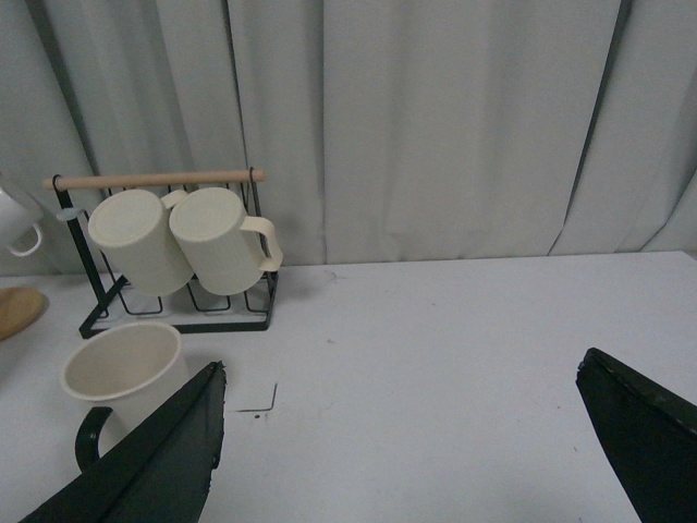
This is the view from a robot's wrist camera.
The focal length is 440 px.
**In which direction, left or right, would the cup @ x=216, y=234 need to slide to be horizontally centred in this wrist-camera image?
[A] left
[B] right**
[B]

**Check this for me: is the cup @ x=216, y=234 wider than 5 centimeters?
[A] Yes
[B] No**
[A]

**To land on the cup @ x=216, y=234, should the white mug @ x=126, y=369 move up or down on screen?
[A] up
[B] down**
[A]

